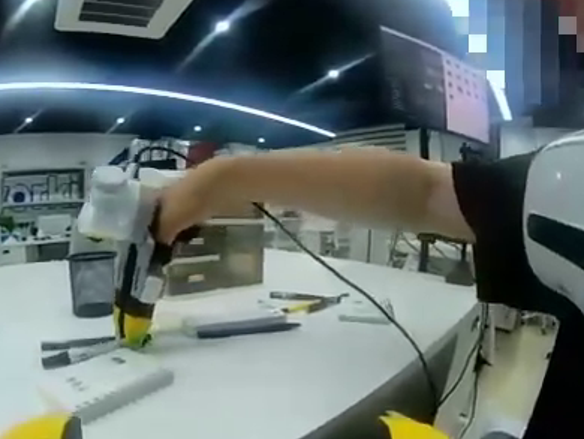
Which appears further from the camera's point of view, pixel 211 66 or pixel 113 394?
pixel 211 66

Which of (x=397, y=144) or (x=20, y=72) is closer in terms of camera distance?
(x=20, y=72)

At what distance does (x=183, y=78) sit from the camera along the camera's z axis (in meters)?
3.602

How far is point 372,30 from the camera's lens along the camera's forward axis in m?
2.750

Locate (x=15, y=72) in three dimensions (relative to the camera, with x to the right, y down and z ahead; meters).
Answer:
(-2.915, -1.881, 2.269)

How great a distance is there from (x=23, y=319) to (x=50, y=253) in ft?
9.198

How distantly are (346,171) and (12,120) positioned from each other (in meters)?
5.484

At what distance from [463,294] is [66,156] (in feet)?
18.442

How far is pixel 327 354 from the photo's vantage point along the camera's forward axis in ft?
1.111

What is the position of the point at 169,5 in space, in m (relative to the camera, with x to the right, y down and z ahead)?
(-0.758, -1.600, 1.788)

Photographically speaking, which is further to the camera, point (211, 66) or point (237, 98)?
point (237, 98)

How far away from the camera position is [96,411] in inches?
6.71

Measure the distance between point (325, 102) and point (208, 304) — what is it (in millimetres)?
4731

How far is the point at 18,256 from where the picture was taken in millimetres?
1906

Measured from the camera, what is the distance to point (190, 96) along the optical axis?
398.5 cm

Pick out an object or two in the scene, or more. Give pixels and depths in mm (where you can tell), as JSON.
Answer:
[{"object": "mesh cup", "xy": [92, 283]}, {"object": "notebook", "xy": [107, 382], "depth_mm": 204}, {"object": "metal box", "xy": [214, 258], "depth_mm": 588}, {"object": "pens", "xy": [80, 348], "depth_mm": 284}]

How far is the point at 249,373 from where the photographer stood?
0.283m

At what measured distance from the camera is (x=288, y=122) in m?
5.382
